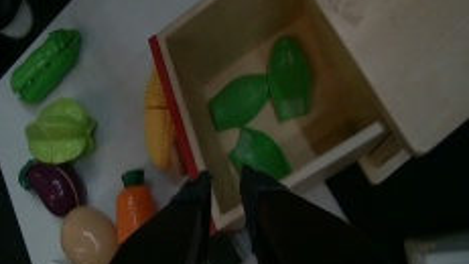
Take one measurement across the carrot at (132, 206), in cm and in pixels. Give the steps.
Actual size ~ 3.5 cm
Edges: (116, 206), (155, 206)
Size in the image = 155 - 116 = 39 px
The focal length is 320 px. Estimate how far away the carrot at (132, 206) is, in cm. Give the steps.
Distance from the camera = focal length * actual size / size in the image = 320 * 3.5 / 39 = 28.7 cm
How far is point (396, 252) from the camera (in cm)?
25.5
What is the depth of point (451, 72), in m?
0.17
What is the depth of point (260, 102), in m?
0.29
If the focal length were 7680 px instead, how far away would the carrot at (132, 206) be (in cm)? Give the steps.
Distance from the camera = focal length * actual size / size in the image = 7680 * 3.5 / 39 = 689.2 cm
